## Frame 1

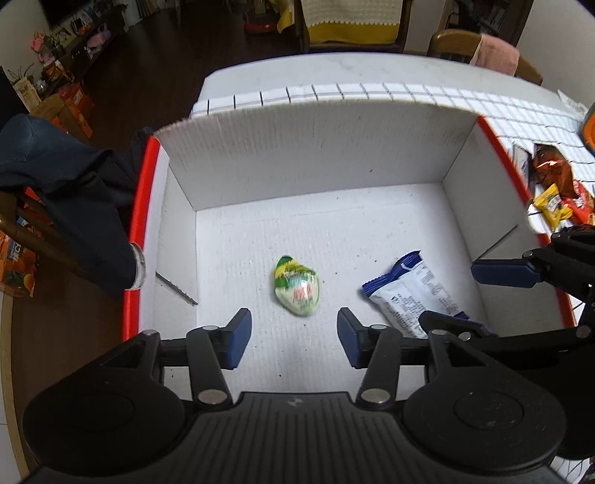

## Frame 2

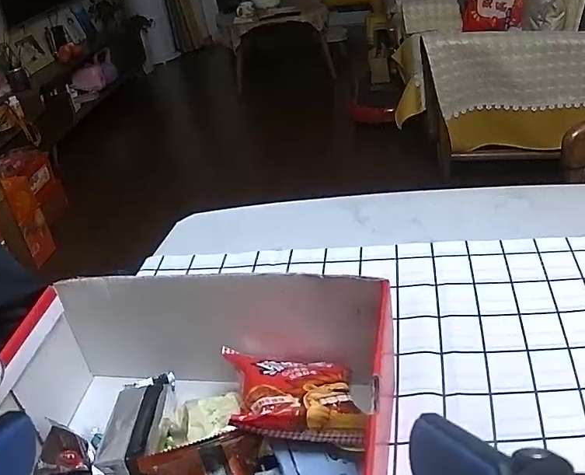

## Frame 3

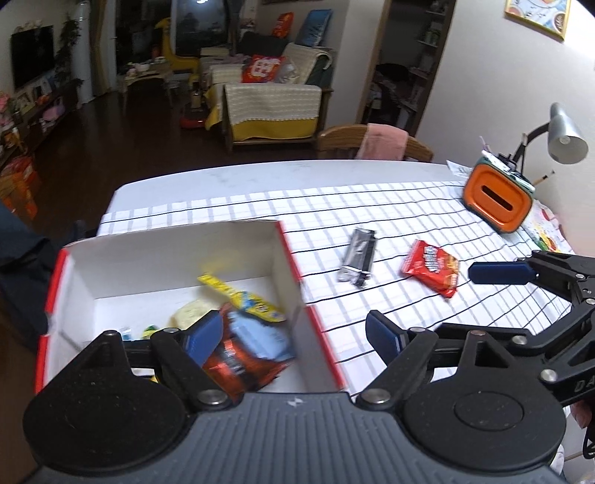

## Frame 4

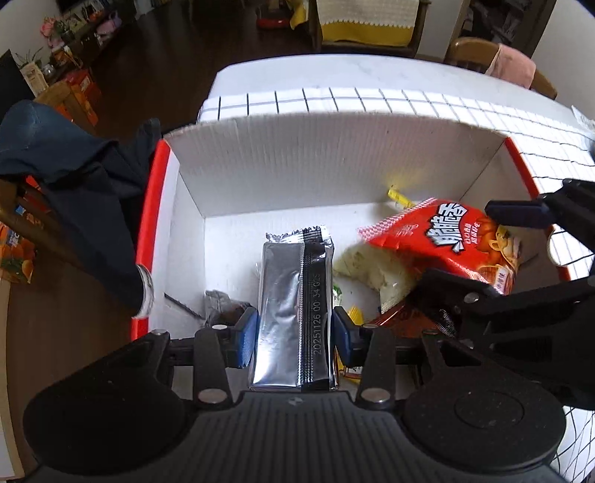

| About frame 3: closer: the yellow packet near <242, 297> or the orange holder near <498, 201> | The yellow packet. |
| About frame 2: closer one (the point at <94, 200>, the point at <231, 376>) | The point at <231, 376>. |
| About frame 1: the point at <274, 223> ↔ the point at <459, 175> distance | 19.3 cm. |
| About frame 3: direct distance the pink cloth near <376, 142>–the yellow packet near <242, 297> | 74.0 cm. |
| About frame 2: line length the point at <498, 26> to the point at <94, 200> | 197.9 cm. |
